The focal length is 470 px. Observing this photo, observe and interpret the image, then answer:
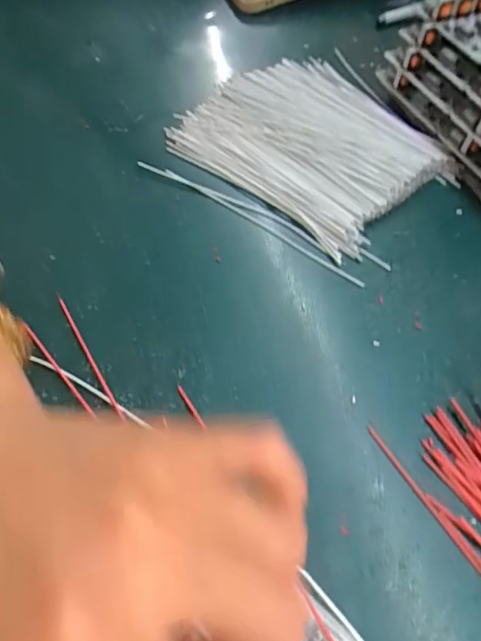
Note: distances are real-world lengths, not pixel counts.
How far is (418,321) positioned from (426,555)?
0.107 m

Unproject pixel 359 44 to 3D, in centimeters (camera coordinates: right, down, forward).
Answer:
(9.1, -21.1, 35.7)

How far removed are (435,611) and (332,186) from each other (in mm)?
210

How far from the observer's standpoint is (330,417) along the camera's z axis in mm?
214

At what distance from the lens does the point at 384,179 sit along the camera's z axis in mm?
275

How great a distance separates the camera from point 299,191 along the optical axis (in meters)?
0.276

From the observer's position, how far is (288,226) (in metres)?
0.271

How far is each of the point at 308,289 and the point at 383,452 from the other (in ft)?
0.292

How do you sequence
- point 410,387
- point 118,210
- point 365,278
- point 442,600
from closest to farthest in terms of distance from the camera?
point 442,600 < point 410,387 < point 365,278 < point 118,210

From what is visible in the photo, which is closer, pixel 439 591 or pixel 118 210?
pixel 439 591

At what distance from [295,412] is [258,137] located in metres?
0.177

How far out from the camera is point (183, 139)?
0.989 ft

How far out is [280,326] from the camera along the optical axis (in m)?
0.238

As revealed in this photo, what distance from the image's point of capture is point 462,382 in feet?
0.742

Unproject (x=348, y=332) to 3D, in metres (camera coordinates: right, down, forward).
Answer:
(0.053, 0.006, 0.236)

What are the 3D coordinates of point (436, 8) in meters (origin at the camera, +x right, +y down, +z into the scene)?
(0.117, -0.185, 0.279)

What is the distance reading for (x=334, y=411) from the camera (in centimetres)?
21.6

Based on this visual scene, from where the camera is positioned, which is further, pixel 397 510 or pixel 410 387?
pixel 410 387

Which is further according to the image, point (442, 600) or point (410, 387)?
point (410, 387)

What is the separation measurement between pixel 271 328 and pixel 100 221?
12.6 cm

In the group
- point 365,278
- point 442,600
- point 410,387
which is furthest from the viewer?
point 365,278

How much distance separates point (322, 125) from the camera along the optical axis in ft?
0.970

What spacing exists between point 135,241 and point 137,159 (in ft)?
0.210
